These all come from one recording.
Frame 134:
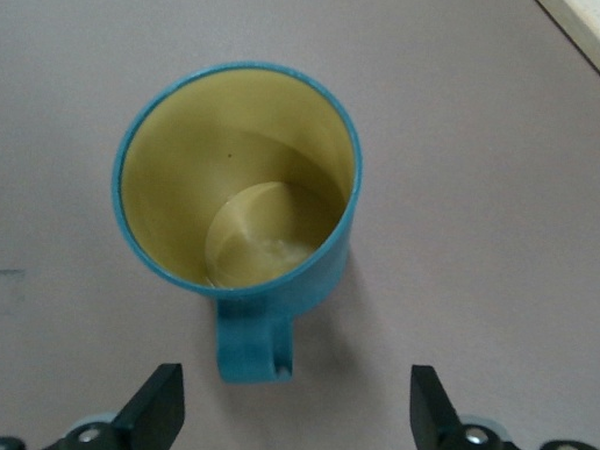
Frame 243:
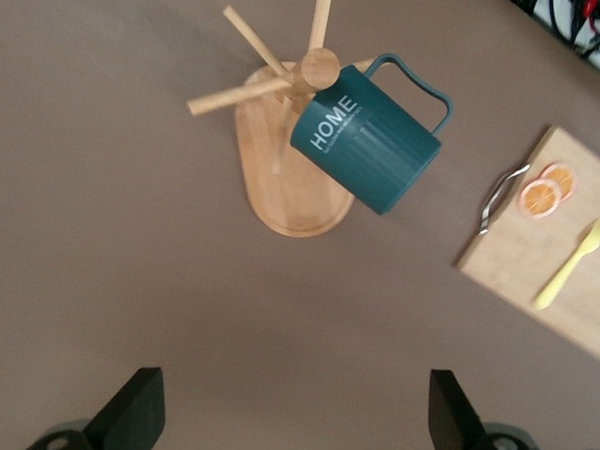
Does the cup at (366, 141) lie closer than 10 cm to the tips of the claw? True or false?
false
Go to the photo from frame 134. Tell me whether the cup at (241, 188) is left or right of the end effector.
left
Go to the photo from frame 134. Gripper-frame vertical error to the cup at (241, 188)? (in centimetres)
7.6 cm up
